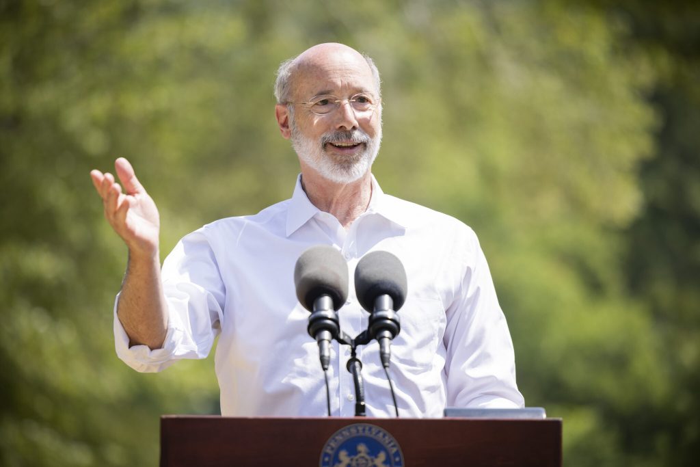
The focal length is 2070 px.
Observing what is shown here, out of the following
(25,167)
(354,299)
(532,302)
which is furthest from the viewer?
(532,302)

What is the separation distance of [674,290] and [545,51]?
474 inches

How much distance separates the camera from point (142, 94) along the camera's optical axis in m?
19.9

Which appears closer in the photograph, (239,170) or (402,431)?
(402,431)

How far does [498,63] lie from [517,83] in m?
0.48

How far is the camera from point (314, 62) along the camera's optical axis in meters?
7.55

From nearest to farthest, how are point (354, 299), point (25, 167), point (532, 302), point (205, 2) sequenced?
1. point (354, 299)
2. point (25, 167)
3. point (205, 2)
4. point (532, 302)

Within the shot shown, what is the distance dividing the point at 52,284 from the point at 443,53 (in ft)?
21.3

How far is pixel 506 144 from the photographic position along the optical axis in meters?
34.2

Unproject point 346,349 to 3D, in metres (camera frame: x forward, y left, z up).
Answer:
(6.73, 0.01, -0.38)

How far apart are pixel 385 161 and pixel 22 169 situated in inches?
297

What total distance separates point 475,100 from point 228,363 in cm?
1765

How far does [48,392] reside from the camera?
20.0 meters

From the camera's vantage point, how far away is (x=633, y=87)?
26047 mm

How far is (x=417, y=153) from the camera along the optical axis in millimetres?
26531

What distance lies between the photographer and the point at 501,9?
76.6 feet

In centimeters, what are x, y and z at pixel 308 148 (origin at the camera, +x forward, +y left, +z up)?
(755, 15, 31)

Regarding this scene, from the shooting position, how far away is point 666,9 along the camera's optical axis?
29.1 meters

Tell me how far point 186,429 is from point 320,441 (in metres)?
0.31

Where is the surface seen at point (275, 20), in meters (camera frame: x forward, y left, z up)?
(25.33, 0.91, 2.62)

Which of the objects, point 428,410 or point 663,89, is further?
point 663,89

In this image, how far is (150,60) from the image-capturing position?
20.2 m

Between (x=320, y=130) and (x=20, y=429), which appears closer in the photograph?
(x=320, y=130)
